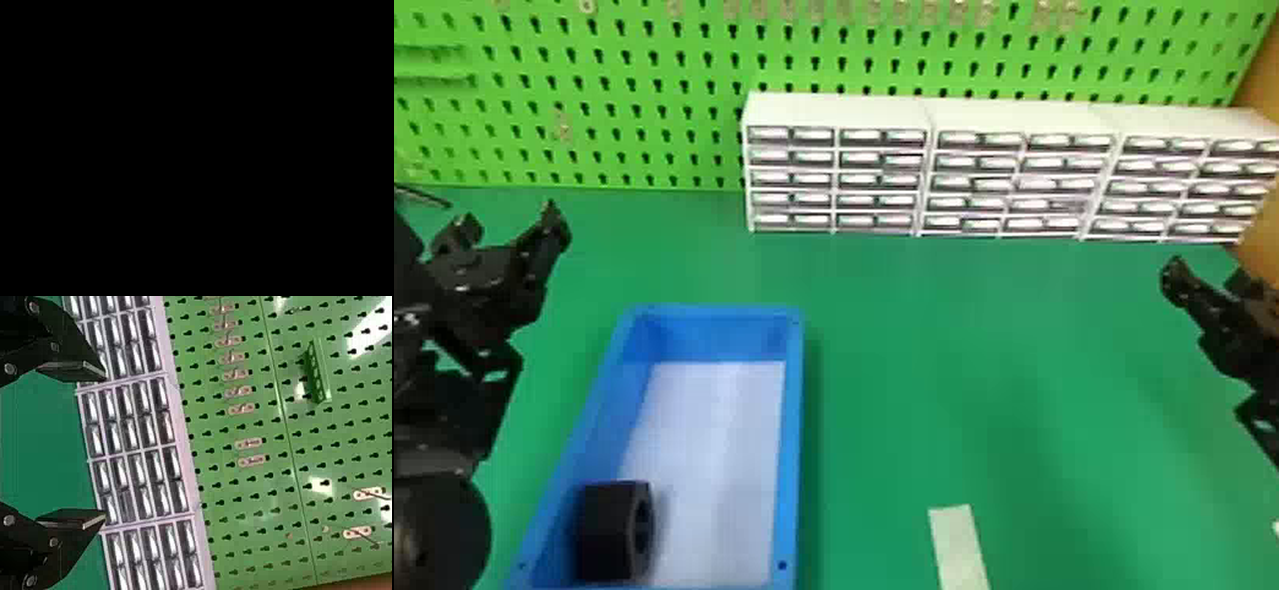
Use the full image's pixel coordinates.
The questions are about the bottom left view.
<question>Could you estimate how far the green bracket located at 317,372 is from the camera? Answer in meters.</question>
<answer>0.661 meters</answer>
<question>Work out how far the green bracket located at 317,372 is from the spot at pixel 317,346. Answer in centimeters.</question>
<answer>6.4 centimeters</answer>
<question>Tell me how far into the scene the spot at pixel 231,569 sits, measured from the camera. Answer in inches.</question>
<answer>28.8 inches</answer>
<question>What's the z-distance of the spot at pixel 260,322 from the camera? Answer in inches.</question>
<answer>29.4 inches</answer>
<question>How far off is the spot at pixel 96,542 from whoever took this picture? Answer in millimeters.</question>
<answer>607 millimeters</answer>
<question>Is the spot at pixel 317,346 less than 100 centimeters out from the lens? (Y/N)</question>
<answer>Y</answer>
